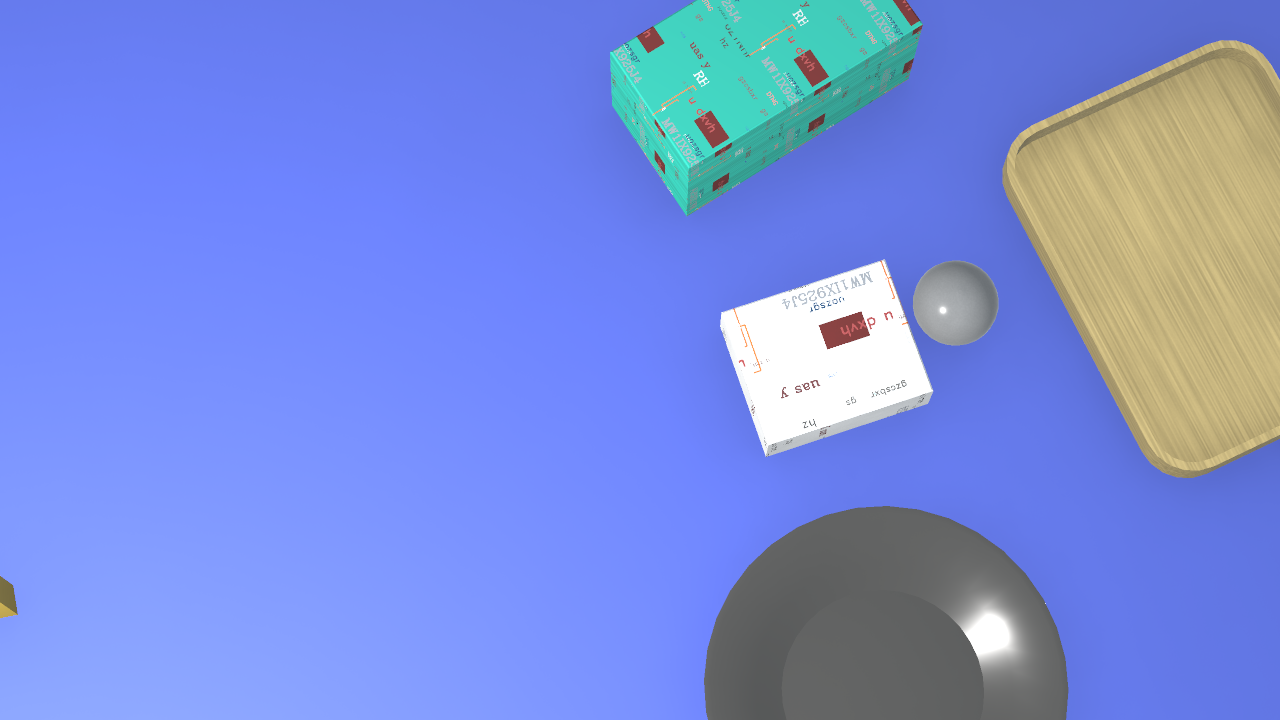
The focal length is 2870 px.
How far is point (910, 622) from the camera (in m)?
1.320
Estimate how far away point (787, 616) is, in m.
1.316
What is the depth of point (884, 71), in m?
1.345
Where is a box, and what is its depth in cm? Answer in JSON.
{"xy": [753, 83], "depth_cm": 130.4}
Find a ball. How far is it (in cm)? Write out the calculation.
Pixel: (955, 303)
Opposite edges: (926, 273), (985, 332)
Size in the image = √((985 - 926)² + (332 - 273)²) = 83 px
True size ≈ 3.9 cm
Distance = focal length · true size / size in the image = 2870 · 3.9 / 83 = 134.9 cm
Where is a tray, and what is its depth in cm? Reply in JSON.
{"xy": [1169, 247], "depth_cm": 136.2}
